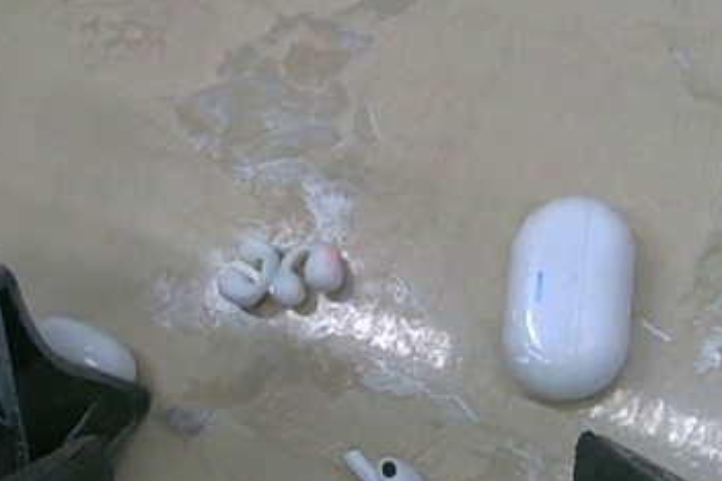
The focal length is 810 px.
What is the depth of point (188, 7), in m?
0.365
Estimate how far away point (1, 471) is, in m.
0.236
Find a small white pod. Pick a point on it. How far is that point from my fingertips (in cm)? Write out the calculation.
Where the fingertips would meet: at (339, 453), depth ≈ 14.9 cm
Small white pod: at (570, 260), depth ≈ 25.6 cm
Ahead = object depth - fingertip depth = 25.6 - 14.9 = 10.7 cm
Right of the fingertips ≈ 7.2 cm
Down from the fingertips ≈ -4.8 cm
Distance = √(ahead² + right² + down²) = √(10.7² + 7.2² + (-4.8)²) = 13.8 cm
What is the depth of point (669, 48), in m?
0.286
